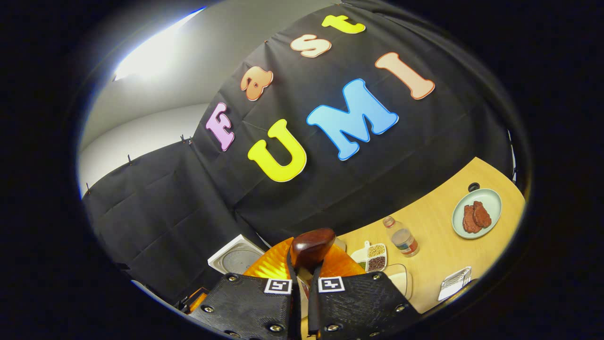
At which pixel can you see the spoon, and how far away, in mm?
(311, 248), 85 mm

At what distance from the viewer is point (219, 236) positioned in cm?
86.5

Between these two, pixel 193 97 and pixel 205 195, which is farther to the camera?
pixel 193 97

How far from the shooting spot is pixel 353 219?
75.5 centimetres

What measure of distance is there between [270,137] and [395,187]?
695mm

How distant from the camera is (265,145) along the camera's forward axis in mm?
796

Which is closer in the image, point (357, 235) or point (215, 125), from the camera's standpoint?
point (357, 235)

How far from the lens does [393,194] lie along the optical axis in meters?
0.64

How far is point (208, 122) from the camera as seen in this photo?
2.972 ft

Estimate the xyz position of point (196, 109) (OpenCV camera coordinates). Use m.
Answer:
(-1.775, -1.184, 1.818)

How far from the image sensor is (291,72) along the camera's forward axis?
62.4cm

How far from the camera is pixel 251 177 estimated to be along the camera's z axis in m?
0.89

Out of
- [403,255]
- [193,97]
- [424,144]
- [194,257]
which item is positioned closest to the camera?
[403,255]

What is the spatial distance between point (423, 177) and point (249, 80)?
3.729 ft

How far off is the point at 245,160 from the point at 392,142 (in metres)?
0.81

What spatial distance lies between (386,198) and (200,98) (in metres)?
2.86

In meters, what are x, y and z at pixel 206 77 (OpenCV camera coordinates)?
(-1.451, -1.609, 1.455)

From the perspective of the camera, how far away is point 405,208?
56.1 cm
